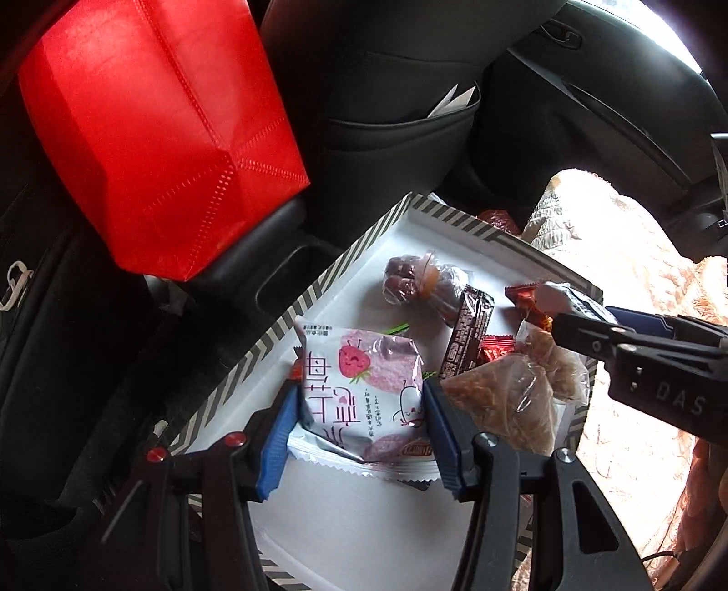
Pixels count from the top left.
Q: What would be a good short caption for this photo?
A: Gripper picking up a snack inside a car
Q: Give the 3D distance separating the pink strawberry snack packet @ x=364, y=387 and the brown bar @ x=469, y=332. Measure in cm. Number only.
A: 10.5
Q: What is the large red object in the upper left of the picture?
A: A red bag
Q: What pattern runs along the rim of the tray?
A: The rim has slanted dark and light stripes.
